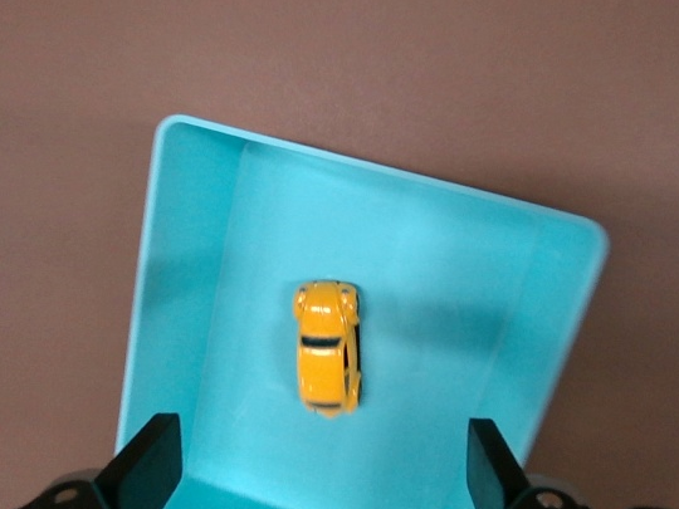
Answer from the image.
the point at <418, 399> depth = 0.378 m
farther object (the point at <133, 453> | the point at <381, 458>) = the point at <381, 458>
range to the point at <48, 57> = 0.378 m
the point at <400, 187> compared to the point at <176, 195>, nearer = the point at <176, 195>
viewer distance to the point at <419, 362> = 0.372 m
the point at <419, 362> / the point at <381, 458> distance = 0.090 m
